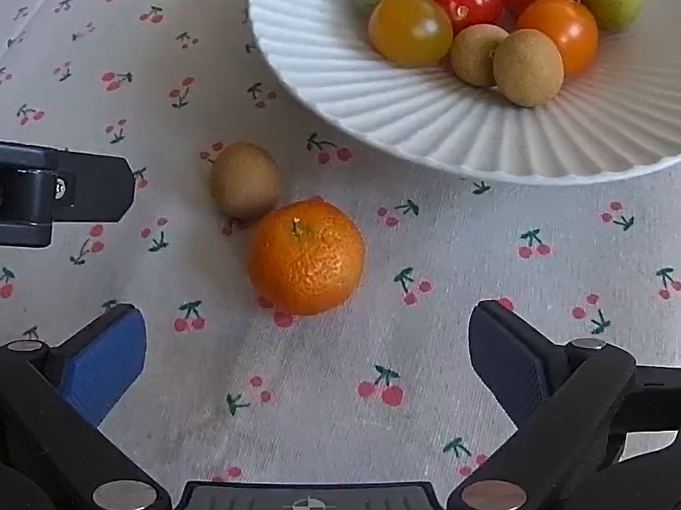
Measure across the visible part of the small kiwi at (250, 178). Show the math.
Real size ≈ 2.6 cm
Edges: (211, 196), (277, 167)
Size in pixels = sqrt((277 - 211)^2 + (196 - 167)^2) = 72 px
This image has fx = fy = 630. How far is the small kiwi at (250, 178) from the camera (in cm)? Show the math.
Depth = focal length * real size / size in pixels = 630 * 2.6 / 72 = 22.8 cm
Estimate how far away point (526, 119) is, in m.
0.214
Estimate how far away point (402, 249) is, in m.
0.213
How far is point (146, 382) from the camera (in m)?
0.194
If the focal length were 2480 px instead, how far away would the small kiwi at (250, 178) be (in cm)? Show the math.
Depth = focal length * real size / size in pixels = 2480 * 2.6 / 72 = 89.6 cm
